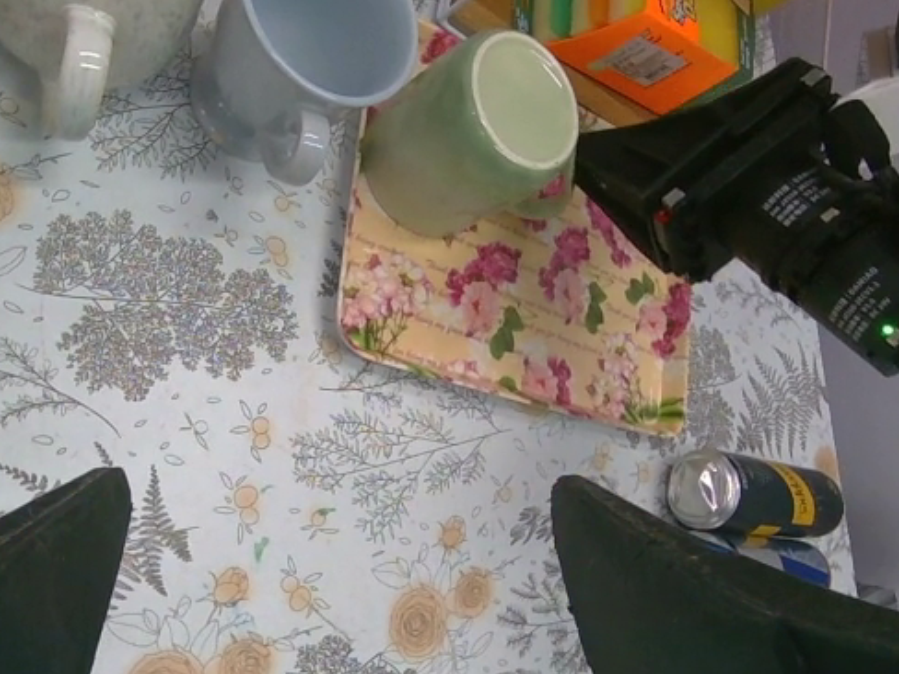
Which lateral direction should the cream mug at pixel (94,21) be displaced in so that it is horizontally centred in the frame, the camera remaining stationary? -> right
in the photo, does the green mug at pixel (476,140) have to go down or up to get to the cream mug at pixel (94,21)? -> up
Which direction, right or left, gets the green mug at pixel (476,140) over to the cream mug at pixel (94,21)? -> left
With respect to the cream mug at pixel (94,21), where is the floral tray at pixel (553,315) in depth from the camera: farther or closer? -> farther
